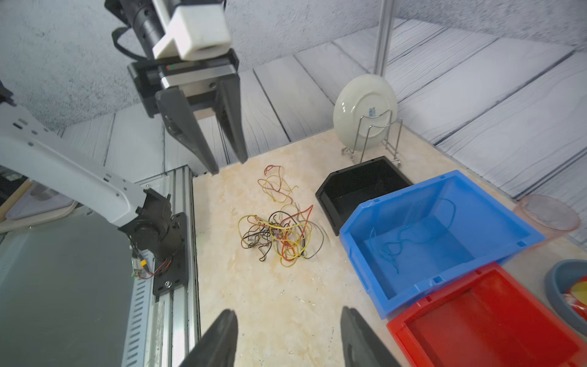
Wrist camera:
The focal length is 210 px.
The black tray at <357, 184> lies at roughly 504 millimetres from the camera.
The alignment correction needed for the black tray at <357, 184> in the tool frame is 164 millimetres to the right and 115 millimetres down.
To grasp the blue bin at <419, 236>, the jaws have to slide right.
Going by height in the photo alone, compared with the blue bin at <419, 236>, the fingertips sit lower.
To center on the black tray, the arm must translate right.
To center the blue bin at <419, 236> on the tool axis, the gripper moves 263 millimetres to the right and 171 millimetres down.
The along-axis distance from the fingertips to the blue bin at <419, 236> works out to 283 millimetres.
